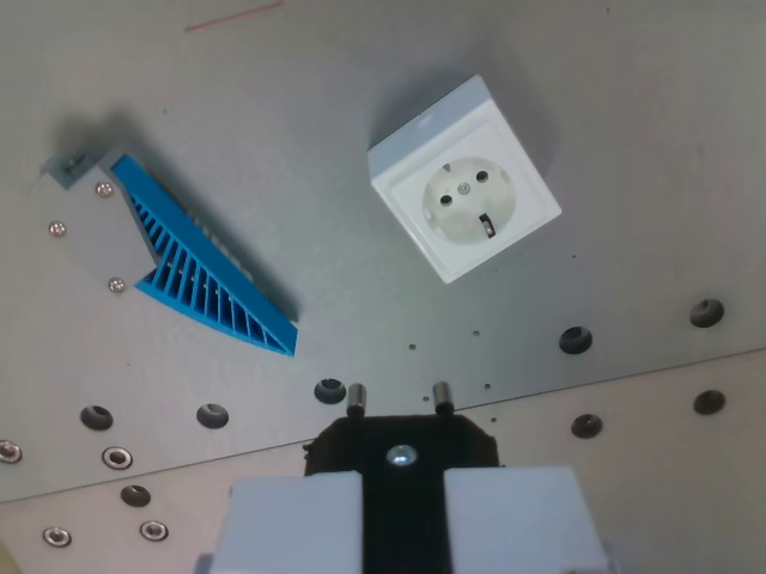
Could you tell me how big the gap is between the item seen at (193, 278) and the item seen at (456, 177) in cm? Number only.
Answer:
8
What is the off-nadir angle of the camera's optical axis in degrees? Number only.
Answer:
27
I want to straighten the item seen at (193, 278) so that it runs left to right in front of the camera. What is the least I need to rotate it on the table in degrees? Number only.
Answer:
50
